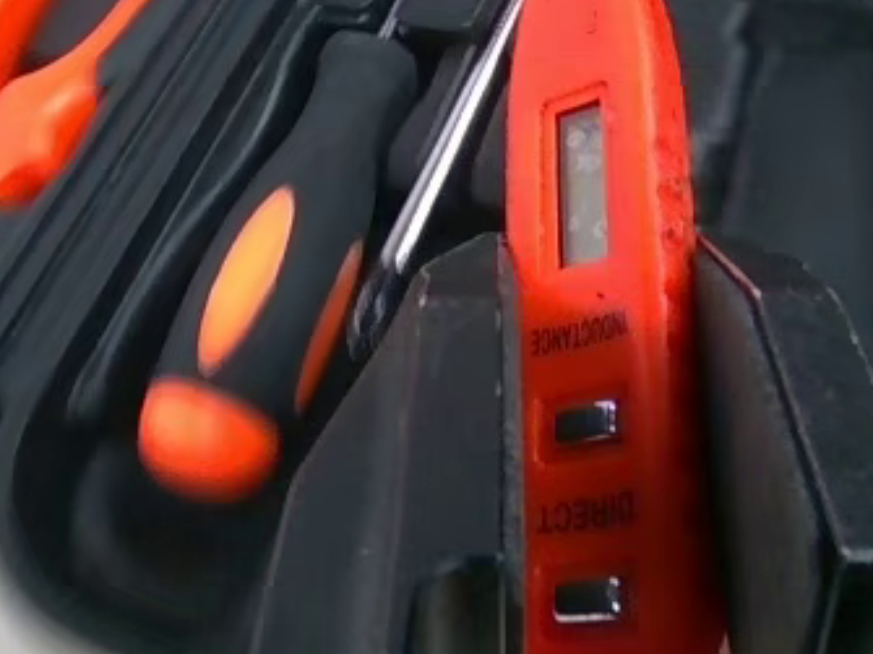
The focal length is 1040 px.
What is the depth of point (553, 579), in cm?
8.2
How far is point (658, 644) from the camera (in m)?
0.078
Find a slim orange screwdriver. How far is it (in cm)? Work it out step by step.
Position in the image: (595, 183)
Edge pixels: (507, 195), (692, 187)
Size in the image = √((692 − 507)² + (195 − 187)²) = 185 px
True size ≈ 1.8 cm
Distance from the camera = focal length × true size ÷ size in the image = 1040 × 1.8 ÷ 185 = 10.1 cm
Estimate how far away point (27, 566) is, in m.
0.130
